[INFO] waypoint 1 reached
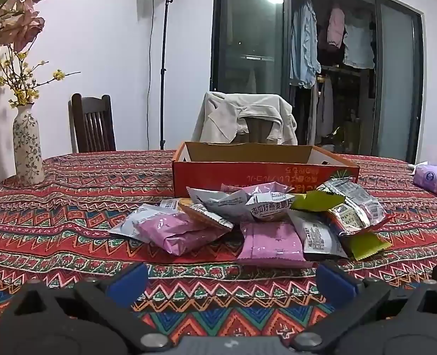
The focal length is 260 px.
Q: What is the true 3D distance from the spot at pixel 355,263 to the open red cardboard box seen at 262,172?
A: 20.6 centimetres
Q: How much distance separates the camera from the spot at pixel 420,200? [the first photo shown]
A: 46.8 centimetres
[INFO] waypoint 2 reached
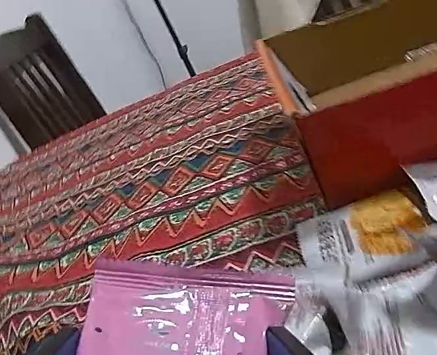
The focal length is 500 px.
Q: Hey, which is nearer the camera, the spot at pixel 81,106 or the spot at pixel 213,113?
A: the spot at pixel 213,113
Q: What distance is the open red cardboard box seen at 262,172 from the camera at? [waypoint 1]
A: 41.4 centimetres
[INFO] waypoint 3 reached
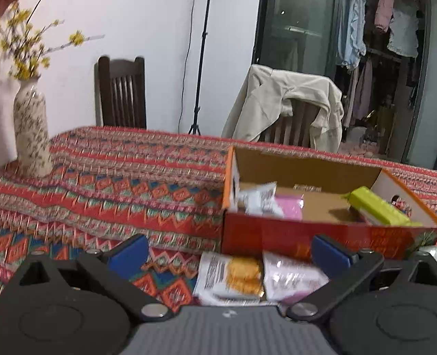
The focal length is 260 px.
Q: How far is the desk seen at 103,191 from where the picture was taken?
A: 40.1 centimetres
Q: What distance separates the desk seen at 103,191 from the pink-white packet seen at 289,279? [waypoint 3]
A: 32.0 centimetres
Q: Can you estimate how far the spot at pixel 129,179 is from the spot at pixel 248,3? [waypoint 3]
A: 177.8 centimetres
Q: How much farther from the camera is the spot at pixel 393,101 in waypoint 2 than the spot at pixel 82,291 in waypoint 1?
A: 16.9 centimetres
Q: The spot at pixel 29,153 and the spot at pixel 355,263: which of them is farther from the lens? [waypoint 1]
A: the spot at pixel 29,153
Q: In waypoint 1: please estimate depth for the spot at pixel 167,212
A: 37.0 centimetres
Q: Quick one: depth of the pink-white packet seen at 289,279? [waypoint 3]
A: 25.2 centimetres
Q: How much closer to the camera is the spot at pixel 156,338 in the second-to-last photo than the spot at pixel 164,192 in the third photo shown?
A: 27.8 centimetres
